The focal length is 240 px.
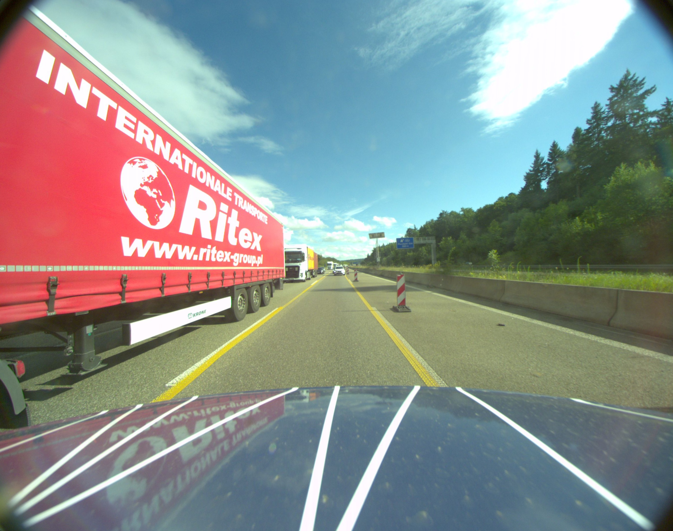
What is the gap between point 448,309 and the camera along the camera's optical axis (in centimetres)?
834

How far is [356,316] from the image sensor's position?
778 cm

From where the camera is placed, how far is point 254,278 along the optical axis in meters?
7.95

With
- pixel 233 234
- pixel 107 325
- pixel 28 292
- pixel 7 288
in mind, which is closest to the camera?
pixel 7 288

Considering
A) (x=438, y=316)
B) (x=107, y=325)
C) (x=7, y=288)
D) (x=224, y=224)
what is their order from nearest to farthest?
(x=7, y=288), (x=107, y=325), (x=224, y=224), (x=438, y=316)

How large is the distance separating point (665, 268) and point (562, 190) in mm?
75435

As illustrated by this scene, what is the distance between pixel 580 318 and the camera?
5922 mm

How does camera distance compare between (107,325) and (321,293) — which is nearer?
(107,325)

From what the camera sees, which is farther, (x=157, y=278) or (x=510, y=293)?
(x=510, y=293)

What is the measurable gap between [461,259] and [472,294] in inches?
1894

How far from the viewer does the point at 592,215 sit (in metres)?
26.4

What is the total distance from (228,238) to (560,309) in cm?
922

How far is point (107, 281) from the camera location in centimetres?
300

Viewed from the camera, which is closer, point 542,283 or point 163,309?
point 163,309

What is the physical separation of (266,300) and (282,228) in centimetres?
440

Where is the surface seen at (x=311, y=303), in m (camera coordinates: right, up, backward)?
(-1.20, -1.60, -10.79)

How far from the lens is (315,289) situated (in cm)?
1699

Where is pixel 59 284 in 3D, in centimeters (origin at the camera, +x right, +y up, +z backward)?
(-285, -17, -241)

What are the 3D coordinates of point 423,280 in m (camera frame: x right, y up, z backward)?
(6.28, -0.90, -17.32)

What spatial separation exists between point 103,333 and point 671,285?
1094cm

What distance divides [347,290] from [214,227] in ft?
36.3

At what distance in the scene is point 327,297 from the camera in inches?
499

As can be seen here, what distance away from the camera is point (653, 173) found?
2185 cm
